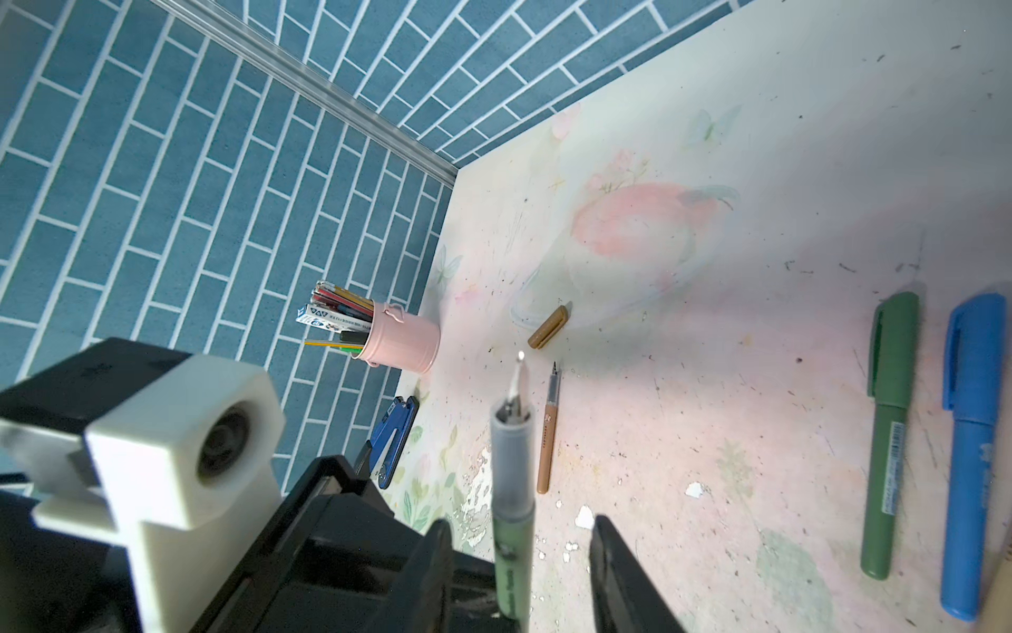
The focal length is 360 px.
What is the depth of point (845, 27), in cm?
26.1
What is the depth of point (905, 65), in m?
0.23
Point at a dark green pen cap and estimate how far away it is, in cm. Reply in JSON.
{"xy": [894, 328], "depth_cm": 19.2}
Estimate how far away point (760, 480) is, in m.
0.23
